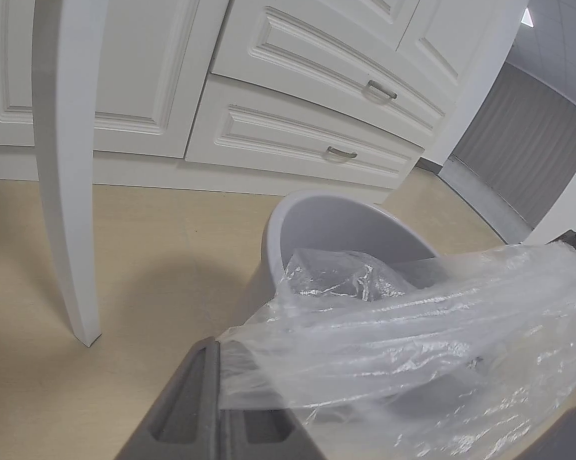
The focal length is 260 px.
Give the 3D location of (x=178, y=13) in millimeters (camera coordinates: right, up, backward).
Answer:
(-141, 320, -279)

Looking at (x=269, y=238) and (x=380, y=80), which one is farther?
(x=380, y=80)

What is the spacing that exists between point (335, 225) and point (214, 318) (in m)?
0.22

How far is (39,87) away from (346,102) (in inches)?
22.64

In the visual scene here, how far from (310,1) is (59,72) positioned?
17.57 inches

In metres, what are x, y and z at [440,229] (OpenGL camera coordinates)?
(0.723, -0.004, -1.185)

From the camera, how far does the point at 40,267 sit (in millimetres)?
258

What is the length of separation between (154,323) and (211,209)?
28.6cm

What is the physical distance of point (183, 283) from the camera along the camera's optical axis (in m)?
0.38

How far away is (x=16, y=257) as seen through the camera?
241 millimetres

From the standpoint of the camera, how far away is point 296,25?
371mm

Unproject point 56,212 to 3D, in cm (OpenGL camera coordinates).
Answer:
(-13.6, 0.9, -11.4)

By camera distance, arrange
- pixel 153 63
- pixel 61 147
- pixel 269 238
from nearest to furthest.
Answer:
pixel 61 147, pixel 269 238, pixel 153 63

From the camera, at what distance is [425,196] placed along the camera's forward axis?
1.46 meters

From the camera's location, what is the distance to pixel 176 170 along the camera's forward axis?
1.606ft

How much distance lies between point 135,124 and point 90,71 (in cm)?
35.1

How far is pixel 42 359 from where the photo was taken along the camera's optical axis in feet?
0.64

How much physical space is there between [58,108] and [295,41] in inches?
17.07

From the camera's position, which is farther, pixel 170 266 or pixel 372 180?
pixel 372 180

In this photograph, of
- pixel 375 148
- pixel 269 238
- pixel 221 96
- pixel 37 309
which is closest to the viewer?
pixel 269 238

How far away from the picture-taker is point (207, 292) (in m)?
0.39

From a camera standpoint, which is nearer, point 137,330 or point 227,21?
point 137,330

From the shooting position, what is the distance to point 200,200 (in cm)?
53.9
